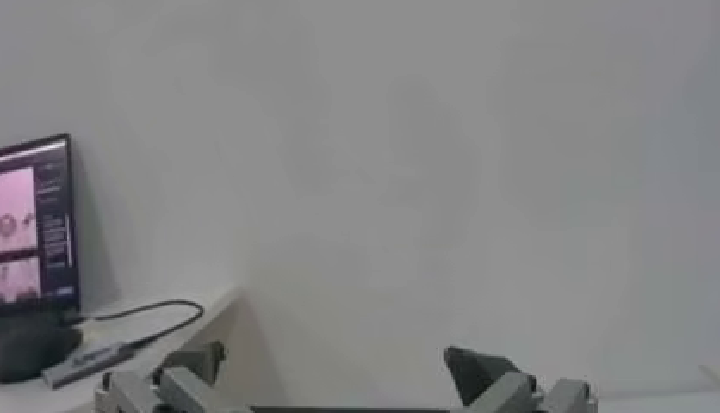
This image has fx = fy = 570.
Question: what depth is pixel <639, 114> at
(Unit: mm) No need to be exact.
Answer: 682

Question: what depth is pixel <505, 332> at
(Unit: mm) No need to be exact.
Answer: 721

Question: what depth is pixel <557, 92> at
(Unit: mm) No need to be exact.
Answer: 697

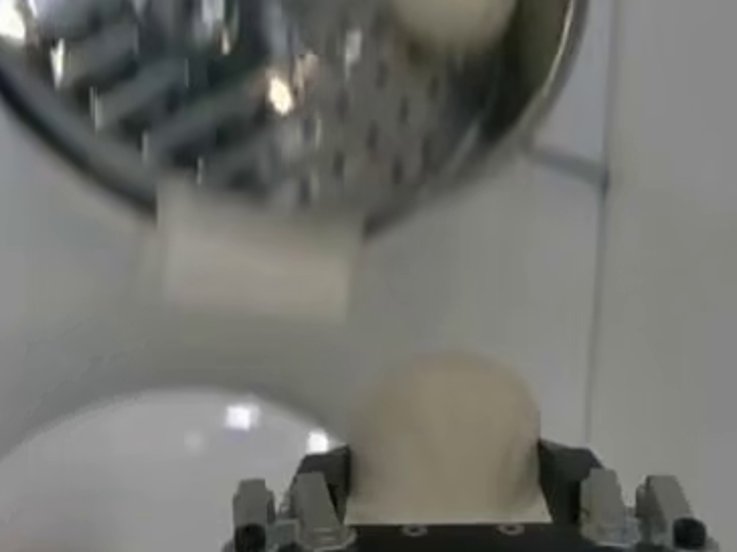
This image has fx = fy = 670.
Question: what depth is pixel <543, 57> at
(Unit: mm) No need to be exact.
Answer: 342

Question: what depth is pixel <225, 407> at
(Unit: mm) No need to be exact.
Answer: 449

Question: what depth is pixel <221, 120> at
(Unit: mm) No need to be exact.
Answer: 331

